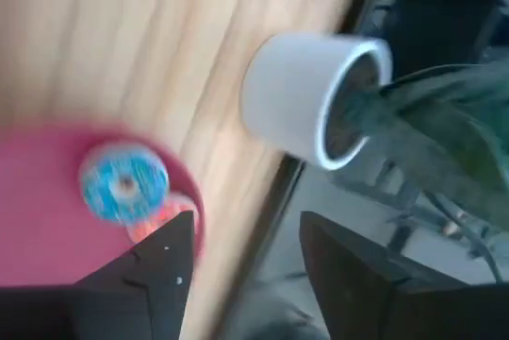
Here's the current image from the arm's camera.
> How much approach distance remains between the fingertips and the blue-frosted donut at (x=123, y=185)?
About 2.4 inches
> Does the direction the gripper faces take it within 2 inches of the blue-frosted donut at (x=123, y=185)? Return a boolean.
False
